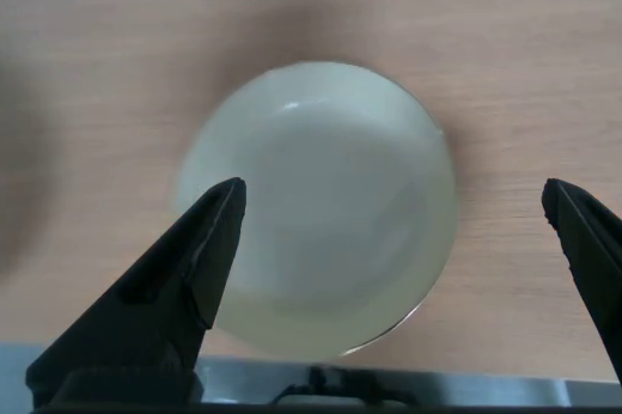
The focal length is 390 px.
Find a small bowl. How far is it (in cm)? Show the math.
Position in the image: (322, 205)
Endpoints: (273, 69), (370, 341)
Size in pixels = √((370 - 273)² + (341 - 69)²) = 289 px
True size ≈ 16.6 cm
Depth = focal length × true size / size in pixels = 390 × 16.6 / 289 = 22.4 cm
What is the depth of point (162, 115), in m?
0.257
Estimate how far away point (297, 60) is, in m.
0.248
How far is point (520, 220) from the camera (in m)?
0.197
